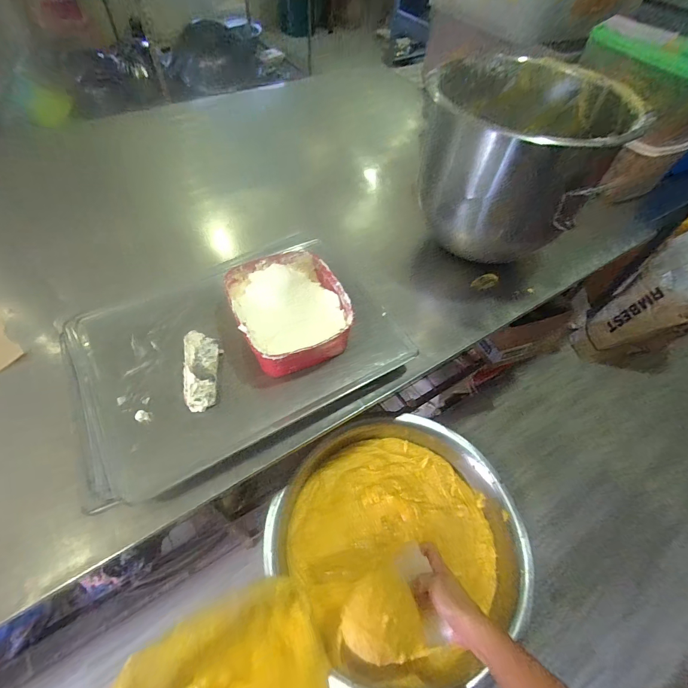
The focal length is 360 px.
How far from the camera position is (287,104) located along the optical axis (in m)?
1.260

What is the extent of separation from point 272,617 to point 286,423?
35.5 cm

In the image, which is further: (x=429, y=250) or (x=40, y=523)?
(x=429, y=250)

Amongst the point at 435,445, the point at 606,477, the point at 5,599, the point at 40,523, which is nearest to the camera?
the point at 5,599

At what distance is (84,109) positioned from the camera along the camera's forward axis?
7.036ft

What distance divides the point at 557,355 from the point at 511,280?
3.500ft

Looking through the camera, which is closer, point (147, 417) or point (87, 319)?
point (147, 417)

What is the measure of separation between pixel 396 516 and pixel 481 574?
0.180 m

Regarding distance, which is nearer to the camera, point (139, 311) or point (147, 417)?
point (147, 417)

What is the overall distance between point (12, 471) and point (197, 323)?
31.6cm

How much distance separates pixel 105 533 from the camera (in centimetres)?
46.7

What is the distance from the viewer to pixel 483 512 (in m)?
0.722

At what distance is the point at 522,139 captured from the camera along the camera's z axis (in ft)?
1.875

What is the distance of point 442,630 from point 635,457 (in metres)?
1.536

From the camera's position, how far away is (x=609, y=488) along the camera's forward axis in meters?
1.477

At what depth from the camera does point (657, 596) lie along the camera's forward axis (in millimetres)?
1249

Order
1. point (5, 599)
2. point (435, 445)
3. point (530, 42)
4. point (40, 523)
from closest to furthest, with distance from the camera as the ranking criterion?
point (5, 599) < point (40, 523) < point (435, 445) < point (530, 42)

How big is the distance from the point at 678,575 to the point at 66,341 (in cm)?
187.1

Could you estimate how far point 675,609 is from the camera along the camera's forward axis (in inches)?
47.66

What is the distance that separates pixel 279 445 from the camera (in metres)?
0.542

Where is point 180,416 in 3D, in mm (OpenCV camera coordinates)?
(-231, 103, 510)

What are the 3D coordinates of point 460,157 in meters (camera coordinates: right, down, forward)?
(0.205, -0.329, 0.635)

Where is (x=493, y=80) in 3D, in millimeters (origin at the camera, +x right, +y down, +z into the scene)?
(292, -516, 707)
